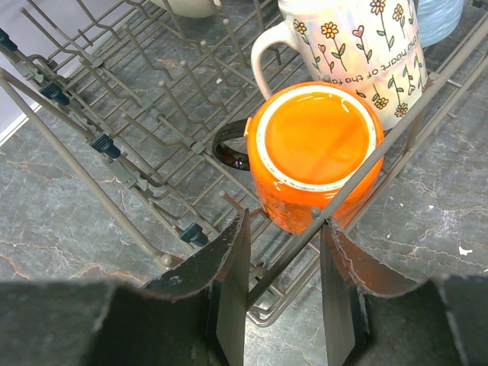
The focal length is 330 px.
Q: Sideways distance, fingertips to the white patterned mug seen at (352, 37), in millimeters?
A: Something like 43 millimeters right.
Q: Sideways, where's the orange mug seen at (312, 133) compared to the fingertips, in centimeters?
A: 1.5 centimeters right or so.
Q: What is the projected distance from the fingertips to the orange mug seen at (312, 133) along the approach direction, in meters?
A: 0.068 meters in the pointing direction.
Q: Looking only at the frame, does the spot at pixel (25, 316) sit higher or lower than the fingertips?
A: The spot at pixel (25, 316) is lower in the frame.
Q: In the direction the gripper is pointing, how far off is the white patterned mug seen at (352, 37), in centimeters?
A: Around 12.8 centimeters forward.
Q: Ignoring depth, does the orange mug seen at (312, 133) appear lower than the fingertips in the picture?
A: No.
